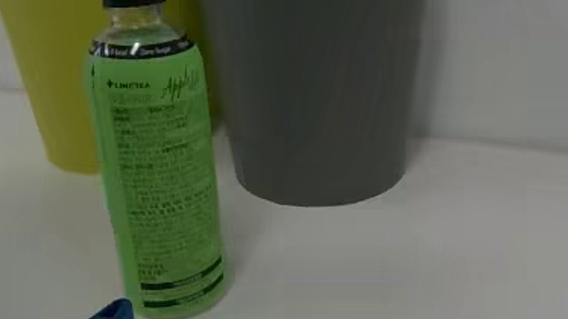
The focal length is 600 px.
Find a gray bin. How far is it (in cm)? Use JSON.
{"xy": [315, 50], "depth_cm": 42.9}
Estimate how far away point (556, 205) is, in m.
0.49
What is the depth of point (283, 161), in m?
0.47
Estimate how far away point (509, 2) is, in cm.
55.5
